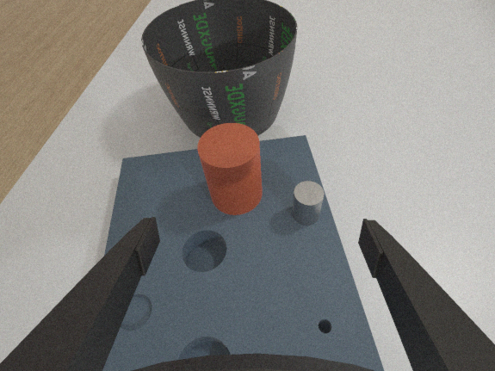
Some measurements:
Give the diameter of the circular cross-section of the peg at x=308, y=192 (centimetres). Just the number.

2.0

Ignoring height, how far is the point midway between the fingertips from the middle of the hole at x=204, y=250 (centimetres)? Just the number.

5.4

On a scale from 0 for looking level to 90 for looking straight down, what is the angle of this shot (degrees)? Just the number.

53

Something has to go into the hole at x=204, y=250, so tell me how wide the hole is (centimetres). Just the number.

3.1

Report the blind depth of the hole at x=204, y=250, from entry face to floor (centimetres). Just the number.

1.7

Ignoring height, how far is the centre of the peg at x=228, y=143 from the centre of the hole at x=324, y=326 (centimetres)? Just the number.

11.3

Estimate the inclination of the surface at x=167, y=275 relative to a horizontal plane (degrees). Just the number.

0

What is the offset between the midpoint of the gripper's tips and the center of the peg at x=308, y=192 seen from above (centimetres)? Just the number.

6.9

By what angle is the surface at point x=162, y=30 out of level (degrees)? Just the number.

86

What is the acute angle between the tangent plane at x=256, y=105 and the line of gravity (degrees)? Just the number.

10

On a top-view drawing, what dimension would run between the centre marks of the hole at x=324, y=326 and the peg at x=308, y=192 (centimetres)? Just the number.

7.7

